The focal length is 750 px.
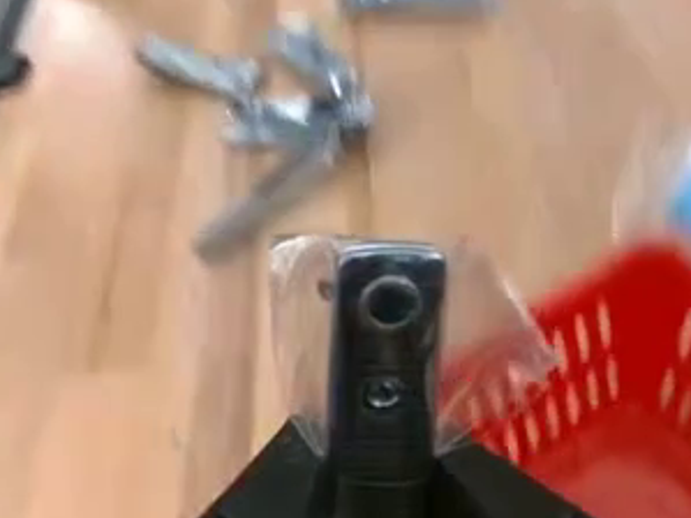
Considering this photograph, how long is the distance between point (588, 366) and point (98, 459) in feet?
0.576

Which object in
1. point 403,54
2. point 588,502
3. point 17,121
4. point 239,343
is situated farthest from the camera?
point 17,121

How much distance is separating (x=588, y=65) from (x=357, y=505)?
0.895ft

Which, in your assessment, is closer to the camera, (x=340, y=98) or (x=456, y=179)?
(x=456, y=179)

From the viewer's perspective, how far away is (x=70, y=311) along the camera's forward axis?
321 mm

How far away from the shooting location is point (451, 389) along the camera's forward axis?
92 millimetres

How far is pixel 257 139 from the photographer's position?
349 mm

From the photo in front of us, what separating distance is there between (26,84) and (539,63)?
298mm

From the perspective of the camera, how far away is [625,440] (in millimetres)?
219

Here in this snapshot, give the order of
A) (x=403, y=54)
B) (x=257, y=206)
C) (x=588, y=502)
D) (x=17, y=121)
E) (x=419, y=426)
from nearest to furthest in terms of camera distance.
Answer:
1. (x=419, y=426)
2. (x=588, y=502)
3. (x=257, y=206)
4. (x=403, y=54)
5. (x=17, y=121)

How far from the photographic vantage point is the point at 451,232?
0.947ft

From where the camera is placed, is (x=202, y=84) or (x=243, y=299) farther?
(x=202, y=84)

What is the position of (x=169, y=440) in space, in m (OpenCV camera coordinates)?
(-0.064, 0.066, 0.266)

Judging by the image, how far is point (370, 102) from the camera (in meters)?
0.334

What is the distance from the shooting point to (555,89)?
318mm

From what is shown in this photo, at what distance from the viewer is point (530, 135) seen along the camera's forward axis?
0.307m

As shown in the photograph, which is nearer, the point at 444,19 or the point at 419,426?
the point at 419,426

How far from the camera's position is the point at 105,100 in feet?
1.351

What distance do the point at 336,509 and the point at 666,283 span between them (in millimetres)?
131

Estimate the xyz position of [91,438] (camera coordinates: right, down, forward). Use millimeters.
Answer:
(-97, 68, 276)

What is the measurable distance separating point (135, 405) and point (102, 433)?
16 mm

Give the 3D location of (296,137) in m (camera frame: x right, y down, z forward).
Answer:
(-0.022, -0.053, 0.340)

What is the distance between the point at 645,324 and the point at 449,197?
0.111m
